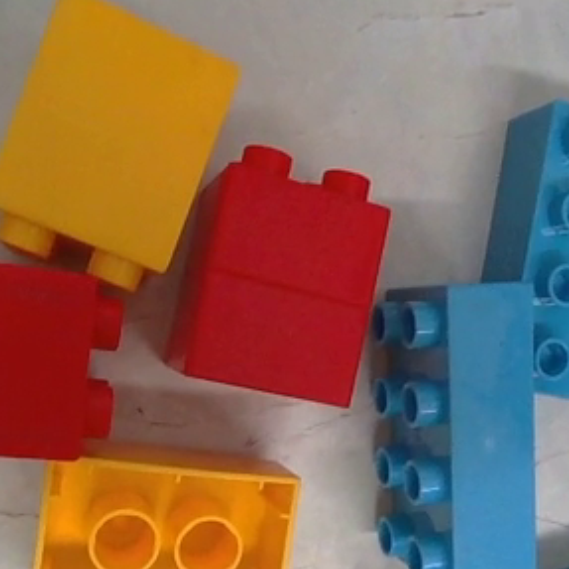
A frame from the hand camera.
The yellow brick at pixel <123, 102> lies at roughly 12.9 cm from the camera.
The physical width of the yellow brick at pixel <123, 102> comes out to 3.1 cm.
